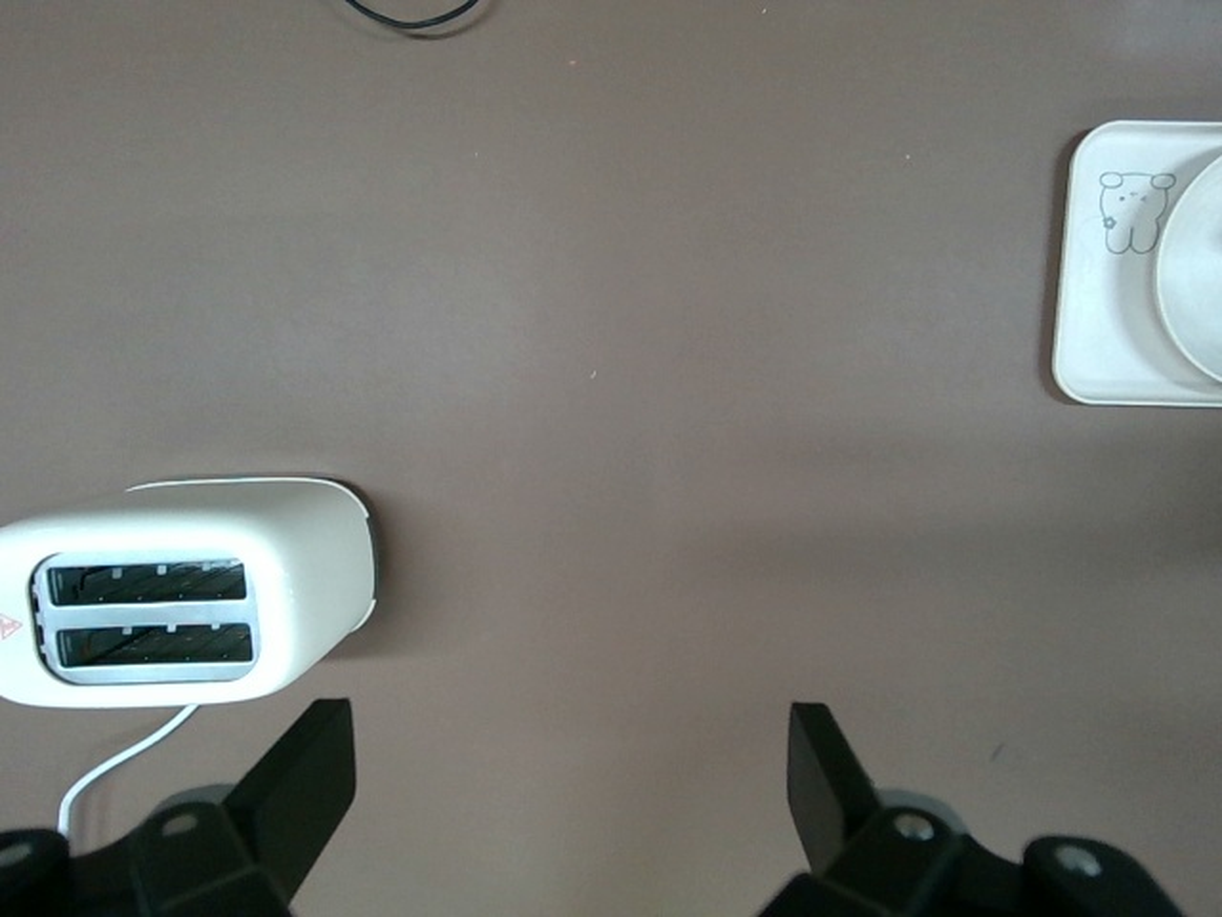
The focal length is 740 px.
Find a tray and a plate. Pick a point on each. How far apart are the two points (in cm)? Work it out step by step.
Tray: at (1114, 352), depth ≈ 60.2 cm
Plate: at (1190, 253), depth ≈ 59.4 cm
Offset in the image plane ≈ 9.7 cm
Depth offset = 60.2 − 59.4 = 0.8 cm
Straight-line distance = √(offset in the image plane² + depth offset²) = √(9.7² + 0.8²) = 9.7 cm
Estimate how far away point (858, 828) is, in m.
0.112
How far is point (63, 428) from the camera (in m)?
0.613
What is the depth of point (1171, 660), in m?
0.633
